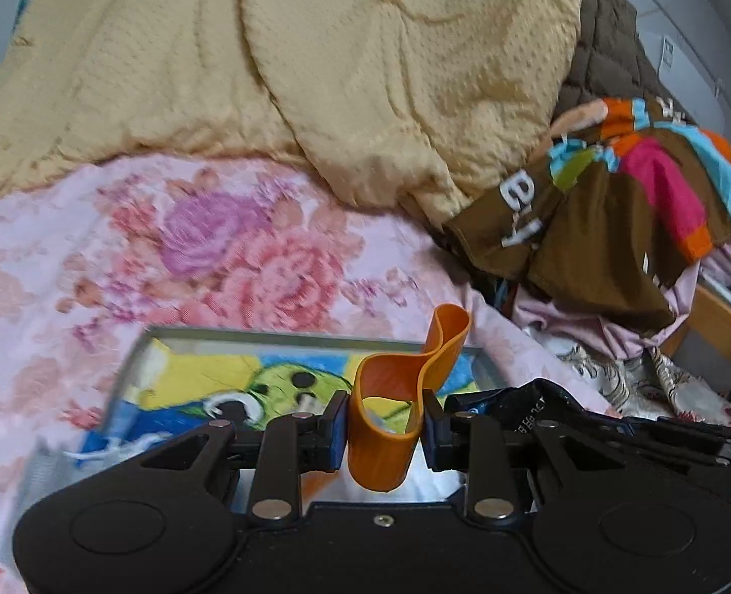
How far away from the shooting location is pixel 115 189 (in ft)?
1.248

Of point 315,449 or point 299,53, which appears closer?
point 315,449

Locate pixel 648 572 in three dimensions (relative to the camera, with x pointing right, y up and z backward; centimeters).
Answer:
(4.2, -4.1, -3.3)

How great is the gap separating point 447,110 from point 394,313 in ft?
1.313

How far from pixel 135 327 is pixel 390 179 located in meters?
0.343

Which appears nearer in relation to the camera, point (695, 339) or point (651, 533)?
point (651, 533)

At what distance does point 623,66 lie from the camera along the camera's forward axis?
1.555ft

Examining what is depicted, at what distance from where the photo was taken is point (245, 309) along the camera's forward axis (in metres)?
0.394

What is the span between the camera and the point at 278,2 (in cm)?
53.0

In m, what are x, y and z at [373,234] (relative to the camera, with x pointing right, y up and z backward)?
(0.010, 0.082, -0.500)

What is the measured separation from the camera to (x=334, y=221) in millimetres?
486

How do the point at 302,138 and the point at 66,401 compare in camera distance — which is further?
the point at 302,138

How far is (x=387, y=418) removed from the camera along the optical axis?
324mm

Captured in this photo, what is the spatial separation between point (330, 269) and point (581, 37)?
597mm

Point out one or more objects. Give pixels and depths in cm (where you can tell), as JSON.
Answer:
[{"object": "bright cartoon cloth", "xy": [257, 380], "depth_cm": 33.4}, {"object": "orange band", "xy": [405, 391]}]

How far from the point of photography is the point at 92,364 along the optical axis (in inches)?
10.58

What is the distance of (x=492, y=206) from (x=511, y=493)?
457 mm

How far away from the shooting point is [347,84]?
583mm
